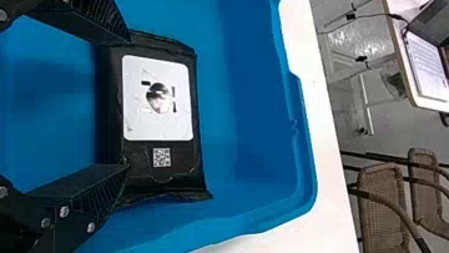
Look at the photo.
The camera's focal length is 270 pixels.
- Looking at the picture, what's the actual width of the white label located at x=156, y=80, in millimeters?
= 53
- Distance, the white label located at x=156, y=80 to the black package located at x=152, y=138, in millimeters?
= 46
